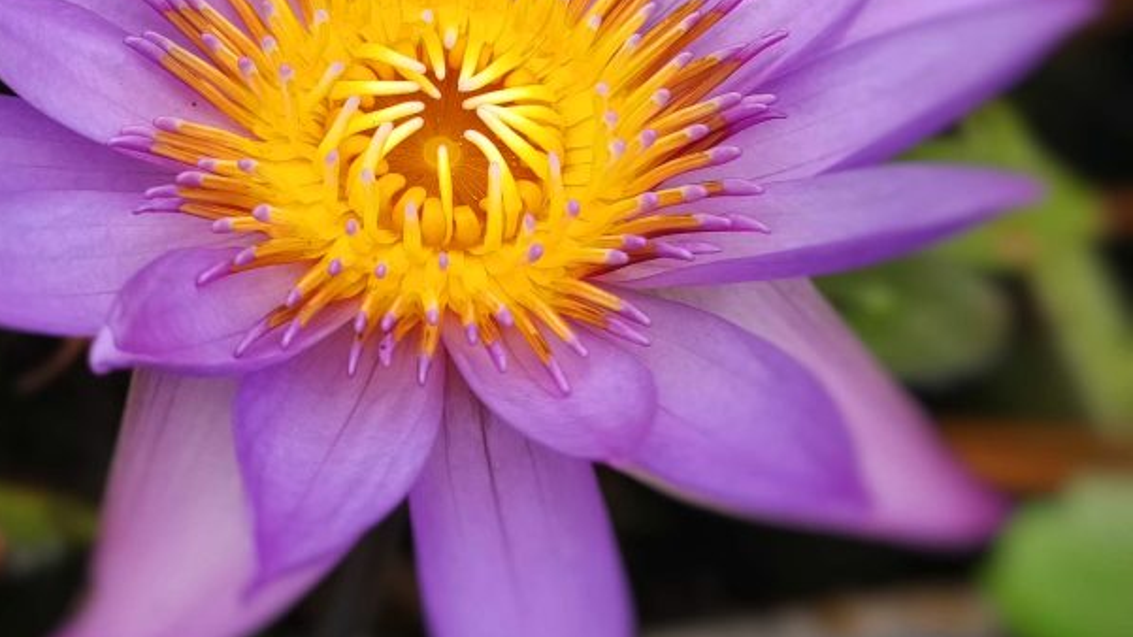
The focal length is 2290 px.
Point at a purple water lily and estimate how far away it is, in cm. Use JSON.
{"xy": [445, 151], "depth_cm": 20.9}
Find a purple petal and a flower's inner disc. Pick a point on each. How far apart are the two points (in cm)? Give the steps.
Purple petal: pixel (525, 613), depth ≈ 19.4 cm
Flower's inner disc: pixel (451, 104), depth ≈ 21.4 cm
Offset in the image plane ≈ 4.3 cm
Depth offset = 21.4 - 19.4 = 2.0 cm
Distance = √(offset in the image plane² + depth offset²) = √(4.3² + 2.0²) = 4.7 cm
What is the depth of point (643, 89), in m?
0.214
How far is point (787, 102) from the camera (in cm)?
21.0
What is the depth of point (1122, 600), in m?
0.251
